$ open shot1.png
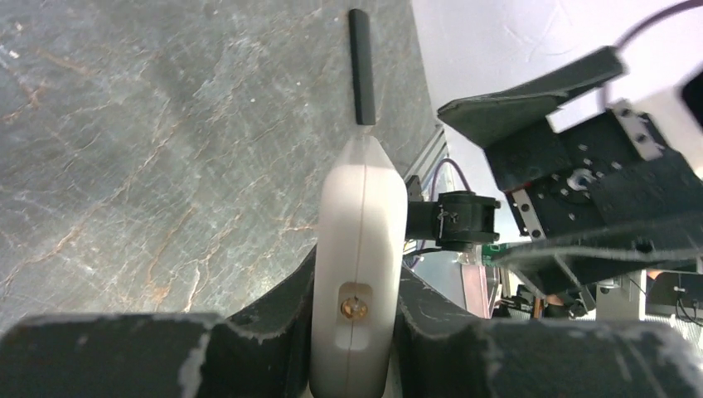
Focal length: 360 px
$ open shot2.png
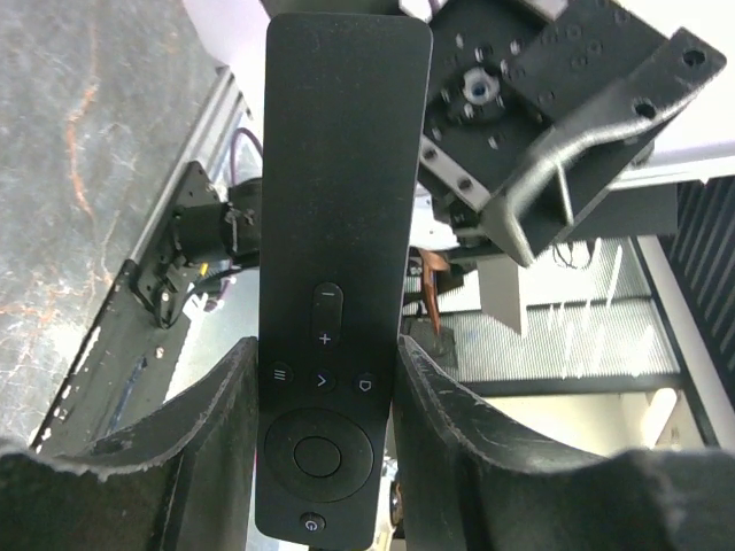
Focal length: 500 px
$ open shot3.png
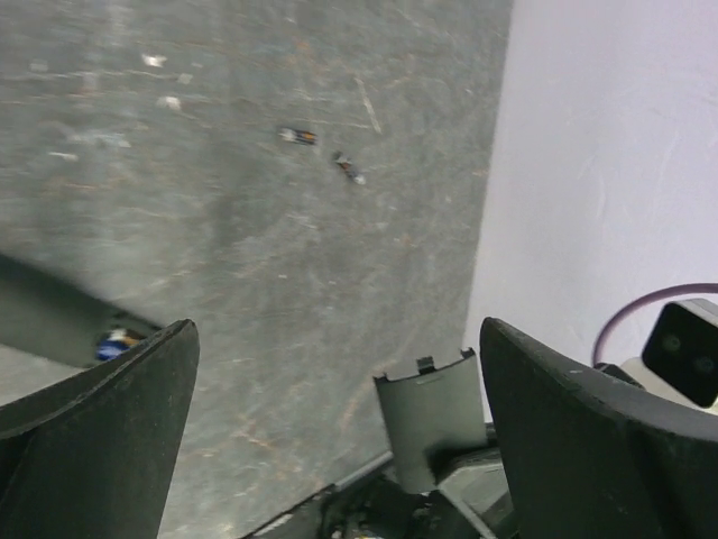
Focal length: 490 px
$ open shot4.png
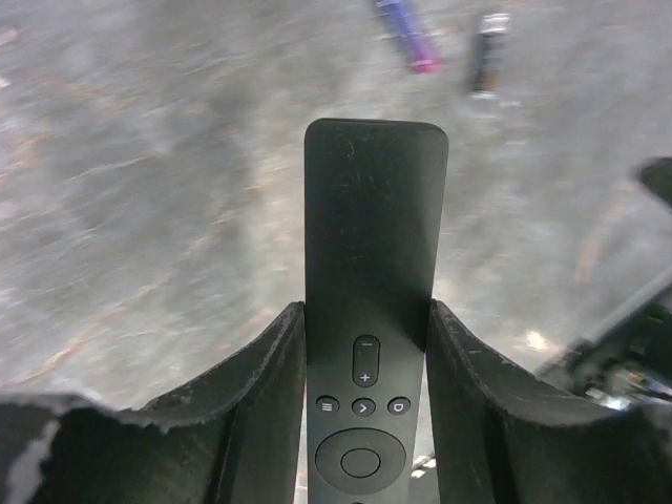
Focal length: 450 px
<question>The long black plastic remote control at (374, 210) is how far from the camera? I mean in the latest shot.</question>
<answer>It's roughly 126 mm from the lens.</answer>
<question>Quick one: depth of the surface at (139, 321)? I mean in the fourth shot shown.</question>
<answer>200 mm or so.</answer>
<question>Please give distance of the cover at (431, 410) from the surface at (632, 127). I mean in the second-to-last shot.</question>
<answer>Roughly 684 mm in a straight line.</answer>
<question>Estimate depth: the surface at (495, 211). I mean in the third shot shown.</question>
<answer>The depth is 797 mm.</answer>
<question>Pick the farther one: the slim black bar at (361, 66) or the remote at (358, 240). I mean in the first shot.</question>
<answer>That's the slim black bar.</answer>
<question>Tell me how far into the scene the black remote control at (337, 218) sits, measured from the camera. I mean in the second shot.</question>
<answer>Somewhere near 120 mm.</answer>
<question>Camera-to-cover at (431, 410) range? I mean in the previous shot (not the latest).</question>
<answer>Close to 180 mm.</answer>
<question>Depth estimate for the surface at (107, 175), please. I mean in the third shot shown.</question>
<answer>261 mm.</answer>
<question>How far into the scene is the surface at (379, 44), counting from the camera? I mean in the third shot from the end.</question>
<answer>111 mm.</answer>
